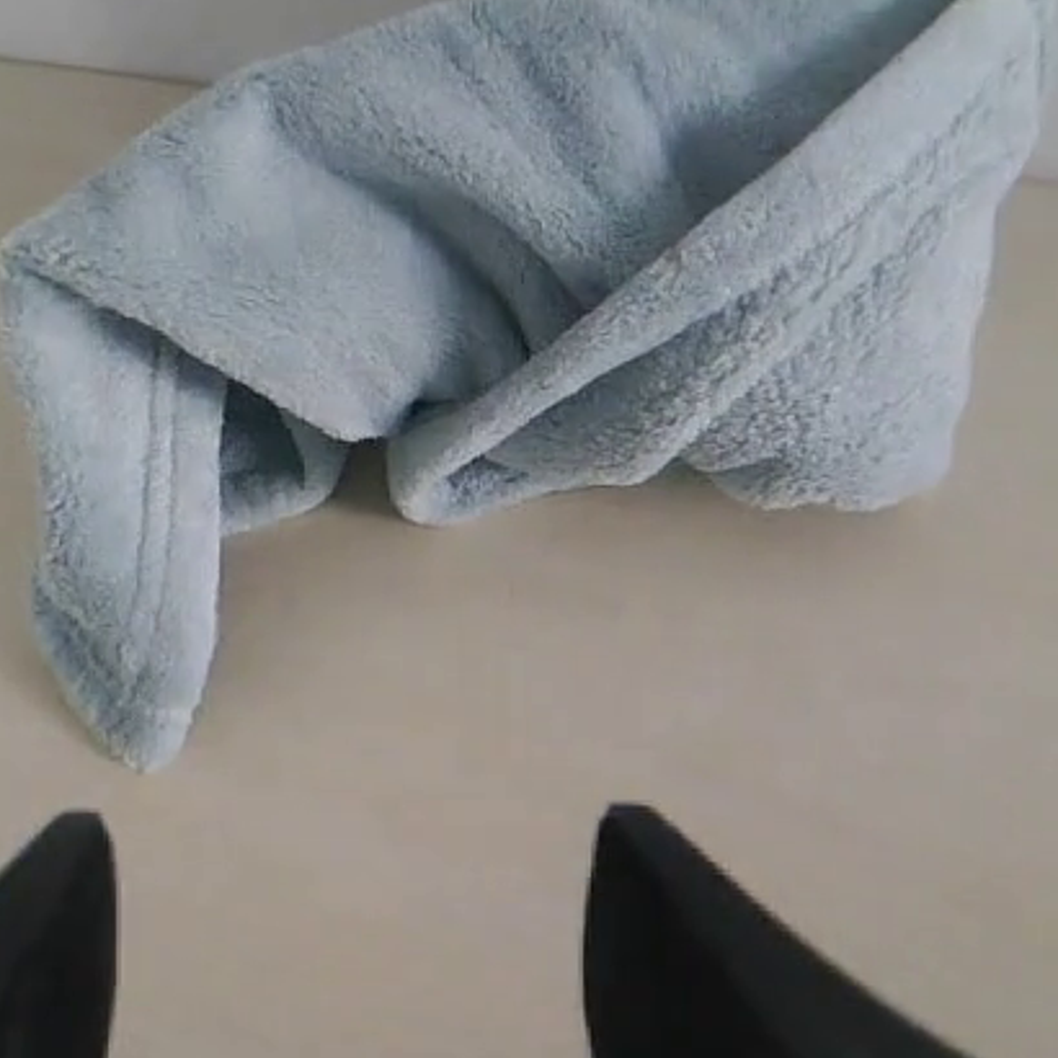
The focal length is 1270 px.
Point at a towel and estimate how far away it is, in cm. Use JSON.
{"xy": [568, 282], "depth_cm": 31.5}
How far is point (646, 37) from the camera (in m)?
0.300
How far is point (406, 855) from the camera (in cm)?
31.2
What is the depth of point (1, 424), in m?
0.415
